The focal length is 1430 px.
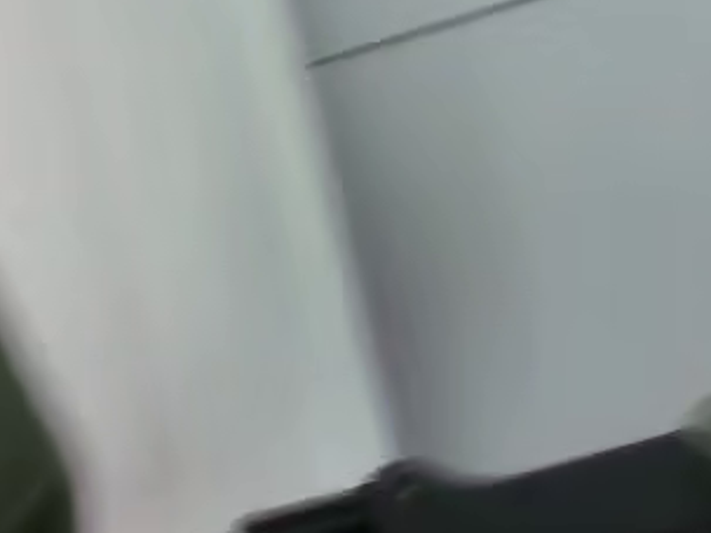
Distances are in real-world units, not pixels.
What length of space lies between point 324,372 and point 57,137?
0.745 ft

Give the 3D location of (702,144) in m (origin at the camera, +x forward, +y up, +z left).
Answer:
(0.678, 0.058, -0.166)

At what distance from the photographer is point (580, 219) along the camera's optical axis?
0.70 metres

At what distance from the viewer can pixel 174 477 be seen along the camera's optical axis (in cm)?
45.4

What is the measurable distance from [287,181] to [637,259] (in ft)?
0.60

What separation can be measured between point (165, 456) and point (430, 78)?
315 millimetres

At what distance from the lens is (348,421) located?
0.64 meters

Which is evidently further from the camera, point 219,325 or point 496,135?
point 496,135

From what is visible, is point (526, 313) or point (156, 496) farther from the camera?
point (526, 313)

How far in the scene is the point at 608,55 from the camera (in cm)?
68.3

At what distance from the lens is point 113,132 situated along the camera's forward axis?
1.525ft

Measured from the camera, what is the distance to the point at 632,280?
27.50 inches

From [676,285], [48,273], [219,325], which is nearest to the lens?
[48,273]

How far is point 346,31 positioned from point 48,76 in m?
0.31

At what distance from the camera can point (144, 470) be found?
0.43 m

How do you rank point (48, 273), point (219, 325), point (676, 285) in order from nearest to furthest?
point (48, 273) → point (219, 325) → point (676, 285)

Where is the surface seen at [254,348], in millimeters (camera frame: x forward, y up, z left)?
(547, -31, 38)

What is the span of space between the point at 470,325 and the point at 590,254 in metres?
0.07

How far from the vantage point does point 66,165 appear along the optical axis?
428 mm

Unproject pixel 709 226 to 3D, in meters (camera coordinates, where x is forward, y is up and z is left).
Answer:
(0.684, 0.019, -0.170)

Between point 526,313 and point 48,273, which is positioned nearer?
point 48,273

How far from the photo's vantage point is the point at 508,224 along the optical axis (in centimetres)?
71.1

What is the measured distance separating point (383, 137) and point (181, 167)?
221 millimetres
